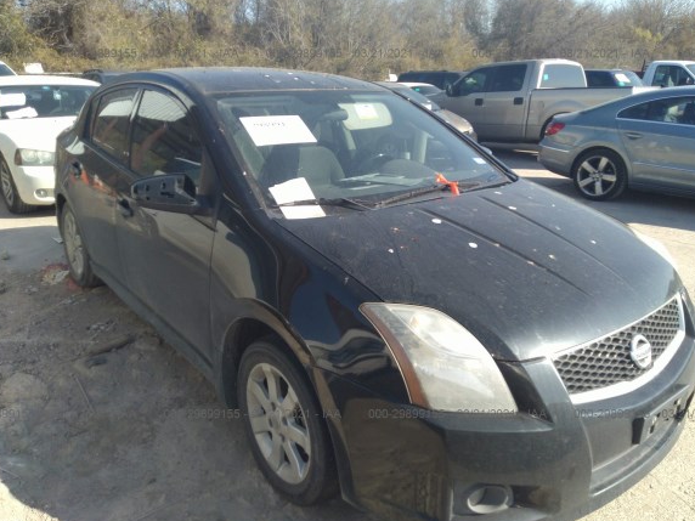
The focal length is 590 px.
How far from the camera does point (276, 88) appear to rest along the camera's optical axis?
3.19m

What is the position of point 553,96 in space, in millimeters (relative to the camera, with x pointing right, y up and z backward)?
(3754, 2989, -10625)

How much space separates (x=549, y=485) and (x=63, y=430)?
93.1 inches

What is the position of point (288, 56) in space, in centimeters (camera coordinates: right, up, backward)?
(-292, 1013, -2927)

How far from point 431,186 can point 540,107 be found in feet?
28.7

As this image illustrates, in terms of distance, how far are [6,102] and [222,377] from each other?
6515 mm

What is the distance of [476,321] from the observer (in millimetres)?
1932

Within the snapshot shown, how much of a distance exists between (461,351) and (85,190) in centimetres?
308

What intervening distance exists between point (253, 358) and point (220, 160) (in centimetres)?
90

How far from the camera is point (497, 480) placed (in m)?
1.83

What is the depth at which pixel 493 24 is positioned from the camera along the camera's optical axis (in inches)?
1467

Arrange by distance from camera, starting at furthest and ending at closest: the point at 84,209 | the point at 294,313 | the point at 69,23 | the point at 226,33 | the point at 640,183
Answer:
the point at 226,33 > the point at 69,23 > the point at 640,183 > the point at 84,209 > the point at 294,313

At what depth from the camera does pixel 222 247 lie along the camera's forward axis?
2.53 meters

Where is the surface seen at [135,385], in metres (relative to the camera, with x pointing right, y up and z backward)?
(-1.21, -0.71, -3.36)

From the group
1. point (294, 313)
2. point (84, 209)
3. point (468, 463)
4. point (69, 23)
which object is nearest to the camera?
point (468, 463)

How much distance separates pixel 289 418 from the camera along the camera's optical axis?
2330 millimetres

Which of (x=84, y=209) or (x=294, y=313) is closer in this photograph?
(x=294, y=313)

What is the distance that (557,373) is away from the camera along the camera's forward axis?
1869 millimetres

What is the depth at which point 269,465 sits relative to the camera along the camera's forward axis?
8.22 ft

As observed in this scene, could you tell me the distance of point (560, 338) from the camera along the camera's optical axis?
1925mm

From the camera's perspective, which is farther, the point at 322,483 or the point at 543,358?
the point at 322,483

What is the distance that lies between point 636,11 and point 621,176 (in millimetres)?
36971
